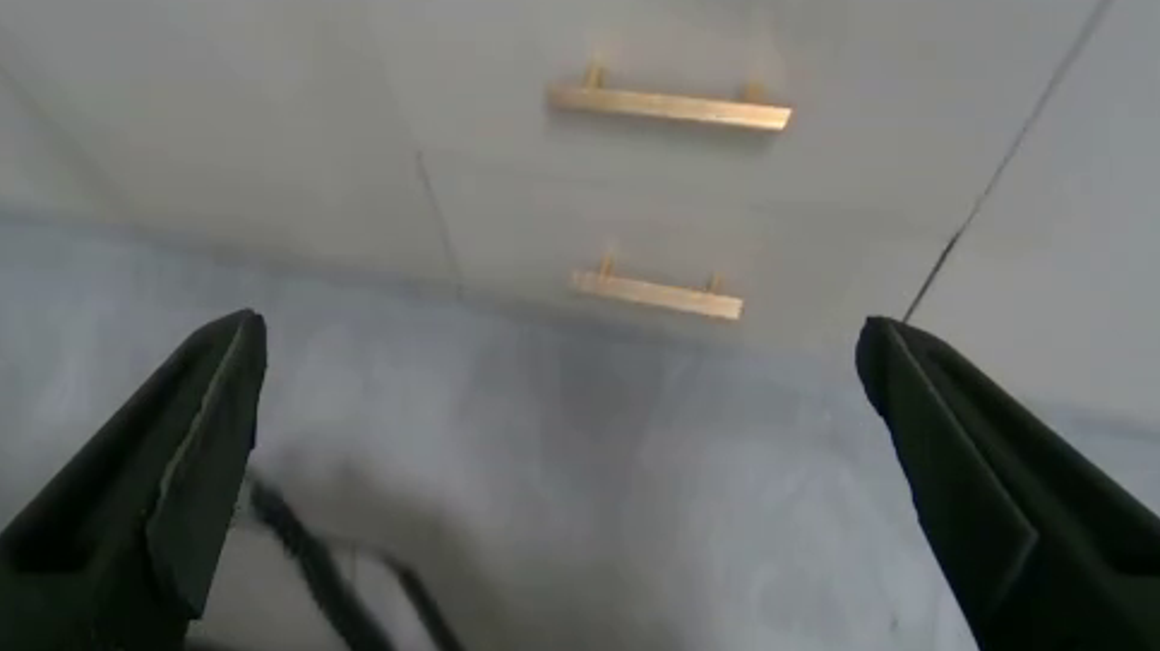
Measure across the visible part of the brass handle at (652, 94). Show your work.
Real span ≈ 13.9 cm
Edges: (558, 84), (790, 109)
Span in the image = √((790 - 558)² + (109 - 84)²) = 233 px
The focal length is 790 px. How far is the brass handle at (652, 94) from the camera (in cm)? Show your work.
Distance from the camera = focal length × real span / span in the image = 790 × 13.9 / 233 = 47.1 cm
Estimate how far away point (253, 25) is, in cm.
52.2
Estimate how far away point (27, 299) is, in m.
1.018
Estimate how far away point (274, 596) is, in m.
0.790
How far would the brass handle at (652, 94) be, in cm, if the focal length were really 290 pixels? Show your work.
Distance from the camera = focal length × real span / span in the image = 290 × 13.9 / 233 = 17.3 cm
